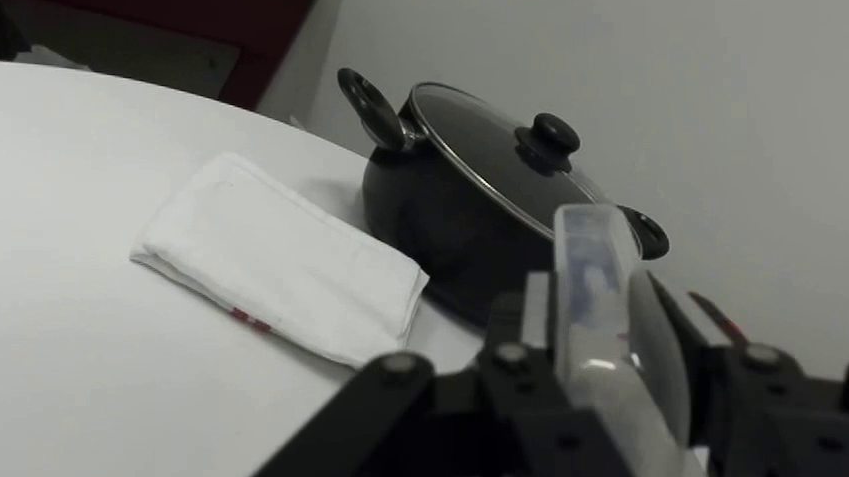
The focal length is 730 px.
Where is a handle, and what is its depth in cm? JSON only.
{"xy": [381, 121], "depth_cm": 53.0}
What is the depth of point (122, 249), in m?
0.426
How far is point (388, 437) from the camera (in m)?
0.106
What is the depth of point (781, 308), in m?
0.836
